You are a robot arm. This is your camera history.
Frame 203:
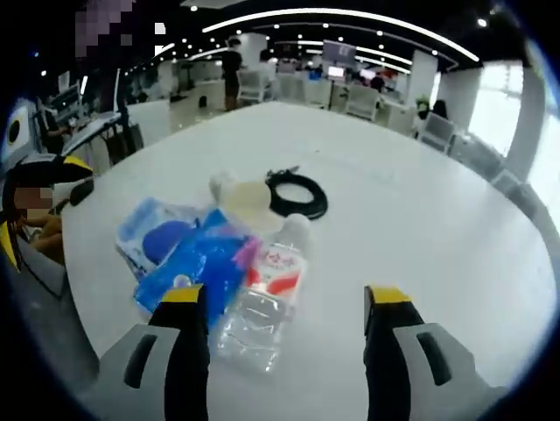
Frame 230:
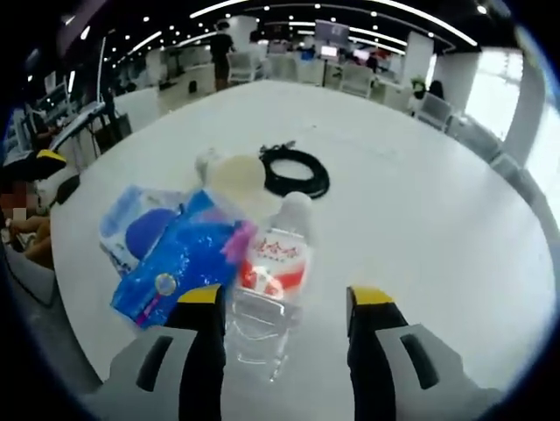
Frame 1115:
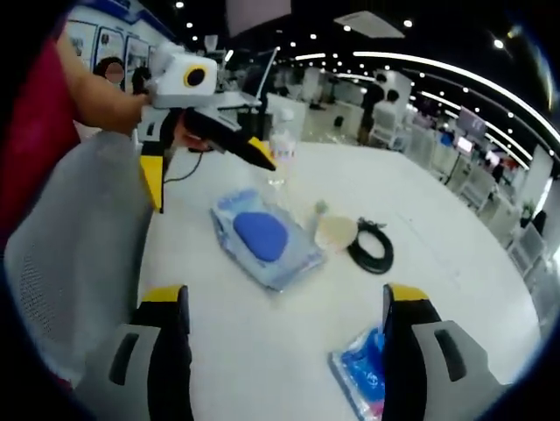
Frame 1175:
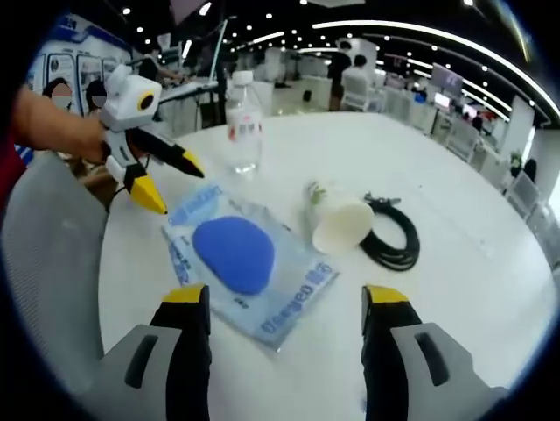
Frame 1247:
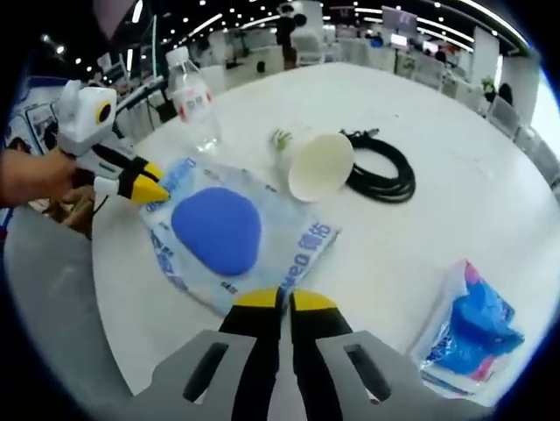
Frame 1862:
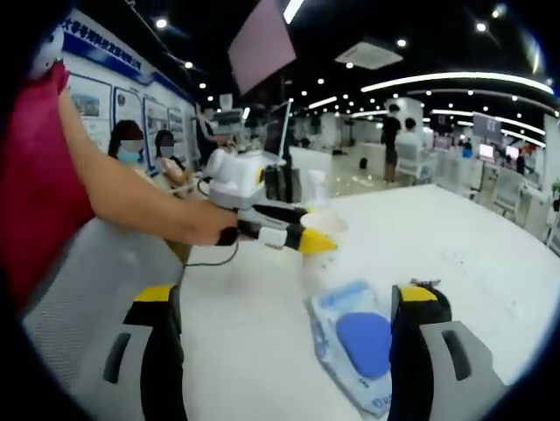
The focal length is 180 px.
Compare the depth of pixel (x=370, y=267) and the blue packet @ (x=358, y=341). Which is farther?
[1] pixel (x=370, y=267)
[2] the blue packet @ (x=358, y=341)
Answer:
1
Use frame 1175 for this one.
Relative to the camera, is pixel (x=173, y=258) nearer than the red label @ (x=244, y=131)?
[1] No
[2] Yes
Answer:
2
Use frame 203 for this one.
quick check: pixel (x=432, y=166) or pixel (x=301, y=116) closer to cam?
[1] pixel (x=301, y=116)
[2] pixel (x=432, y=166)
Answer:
2
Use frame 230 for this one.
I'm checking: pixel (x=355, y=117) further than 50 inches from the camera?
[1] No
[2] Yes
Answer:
1
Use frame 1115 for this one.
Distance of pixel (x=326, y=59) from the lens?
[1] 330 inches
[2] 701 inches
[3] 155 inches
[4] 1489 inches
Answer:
3
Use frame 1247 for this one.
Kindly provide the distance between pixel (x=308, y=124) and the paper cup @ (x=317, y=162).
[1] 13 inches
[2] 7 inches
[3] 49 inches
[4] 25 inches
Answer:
2
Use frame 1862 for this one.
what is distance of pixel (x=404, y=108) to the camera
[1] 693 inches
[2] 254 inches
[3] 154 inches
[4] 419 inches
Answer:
3
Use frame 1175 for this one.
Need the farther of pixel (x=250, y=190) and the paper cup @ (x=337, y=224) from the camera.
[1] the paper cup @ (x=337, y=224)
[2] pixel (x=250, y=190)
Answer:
2
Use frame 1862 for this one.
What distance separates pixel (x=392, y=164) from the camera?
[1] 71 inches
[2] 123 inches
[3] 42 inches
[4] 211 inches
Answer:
2
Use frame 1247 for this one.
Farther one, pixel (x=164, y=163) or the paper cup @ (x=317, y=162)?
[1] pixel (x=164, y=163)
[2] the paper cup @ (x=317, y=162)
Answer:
1
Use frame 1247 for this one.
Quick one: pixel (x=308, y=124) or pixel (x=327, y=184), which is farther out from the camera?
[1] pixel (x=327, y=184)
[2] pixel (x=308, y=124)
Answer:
2
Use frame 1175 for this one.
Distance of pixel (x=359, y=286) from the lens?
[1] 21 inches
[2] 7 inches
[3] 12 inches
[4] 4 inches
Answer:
2
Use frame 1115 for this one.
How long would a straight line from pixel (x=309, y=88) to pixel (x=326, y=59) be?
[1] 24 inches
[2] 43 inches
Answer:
2
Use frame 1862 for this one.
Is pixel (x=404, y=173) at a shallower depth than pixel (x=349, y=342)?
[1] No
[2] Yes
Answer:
1
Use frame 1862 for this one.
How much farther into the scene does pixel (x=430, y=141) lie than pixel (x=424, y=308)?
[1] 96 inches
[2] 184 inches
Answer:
1
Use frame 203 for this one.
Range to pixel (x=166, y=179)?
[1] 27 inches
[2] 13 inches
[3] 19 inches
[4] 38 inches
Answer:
2
